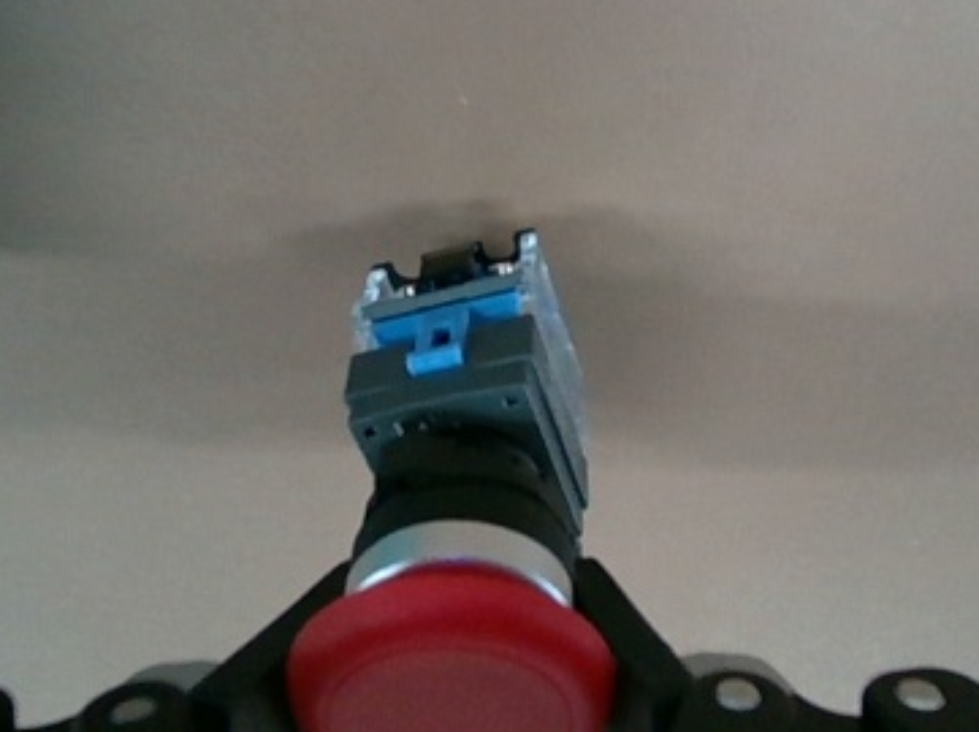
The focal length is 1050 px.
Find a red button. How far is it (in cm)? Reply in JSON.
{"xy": [454, 700], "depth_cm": 12.1}
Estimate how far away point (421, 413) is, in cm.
14.7
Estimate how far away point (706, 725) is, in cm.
10.4
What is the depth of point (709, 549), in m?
0.229
